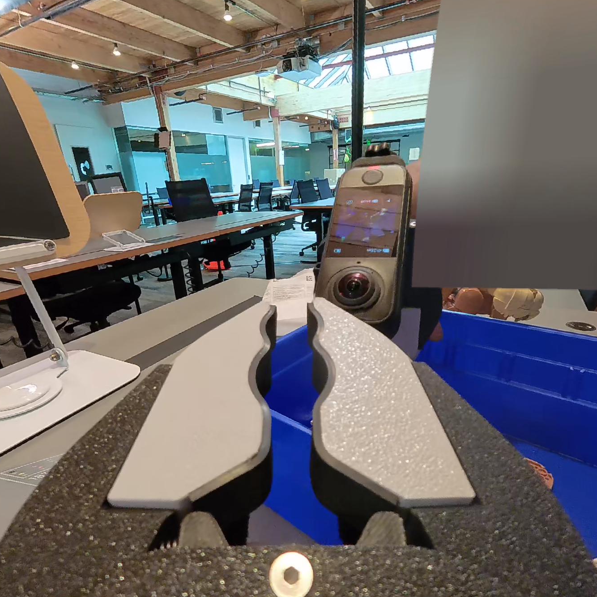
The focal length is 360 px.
(1) The spot at (219,401): less than 11 cm from camera? True or false?
Solution: True.
(2) The white laptop stand at (5,412) and the pole at (359,44): which is further from the camera?
Solution: That's the pole.
(3) Please report the distance between the lens and the spot at (289,442). I need it in cm. No need to be exact.
Solution: About 19 cm from the camera.
(4) How far from the camera would you say the spot at (4,83) is in cm? No need to be exact.
Solution: The depth is 45 cm.
(5) Find the depth of the spot at (85,482). I need it in cm. No need to be exact.
Solution: 6 cm from the camera.
